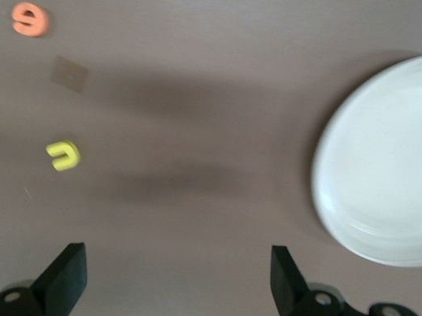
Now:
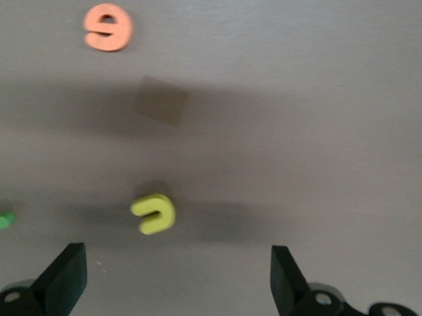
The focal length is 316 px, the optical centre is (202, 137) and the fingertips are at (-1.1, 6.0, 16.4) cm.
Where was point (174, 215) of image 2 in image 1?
[79, 158]
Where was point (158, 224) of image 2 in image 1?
[67, 163]
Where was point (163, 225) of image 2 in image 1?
[70, 164]
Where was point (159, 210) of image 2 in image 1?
[68, 153]
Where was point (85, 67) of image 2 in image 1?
[14, 46]
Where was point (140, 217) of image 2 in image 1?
[53, 157]
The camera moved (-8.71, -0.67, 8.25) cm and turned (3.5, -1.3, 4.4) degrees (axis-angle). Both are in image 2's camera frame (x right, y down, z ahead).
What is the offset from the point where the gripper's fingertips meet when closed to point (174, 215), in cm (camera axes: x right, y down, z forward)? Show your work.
Same point in image 1: (79, 158)
Lens distortion: small
Without the rotation = (79, 158) rotated by (-3.5, 1.3, -4.4) degrees = (89, 186)
Disparity in x = 89 - 174 = -85 px
Pixels from centre = 89 - 202 = -113 px
Depth = (focal length * move right - pixels from centre * move ahead) / disparity = (316 * (-8.71) - (-113) * 8.25) / (-85) = (-2752.36 - (-932.25)) / (-85) = -1820.11 / (-85) = 21.4 cm
Right of the camera = (x - centre x) * depth / focal length = (174 - 202) * 21.4 / 316 = -1.9 cm
Down from the camera = (y - centre y) * depth / focal length = (215 - 137) * 21.4 / 316 = 5.3 cm
From the fingertips = (right, down, depth) - fingertips = (-1.9, 5.3, 21.4) - (-1.1, 6.0, 16.4) = (-0.8, -0.7, 5.0) cm
Is that point where the fingertips would close? no
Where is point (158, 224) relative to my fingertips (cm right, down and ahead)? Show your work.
Same point in image 1: (67, 163)
Lens distortion: small
Without the rotation = (67, 163) rotated by (-3.5, 1.3, -4.4) degrees = (77, 192)
Disparity in x = 77 - 158 = -81 px
Pixels from centre = 77 - 202 = -125 px
Depth = (focal length * move right - pixels from centre * move ahead) / disparity = (316 * (-8.71) - (-125) * 8.25) / (-81) = (-2752.36 - (-1031.25)) / (-81) = -1721.11 / (-81) = 21.2 cm
Right of the camera = (x - centre x) * depth / focal length = (158 - 202) * 21.2 / 316 = -3.0 cm
Down from the camera = (y - centre y) * depth / focal length = (224 - 137) * 21.2 / 316 = 5.8 cm
From the fingertips = (right, down, depth) - fingertips = (-3.0, 5.8, 21.2) - (-1.1, 6.0, 16.4) = (-1.9, -0.2, 4.8) cm
Is that point where the fingertips would close? no
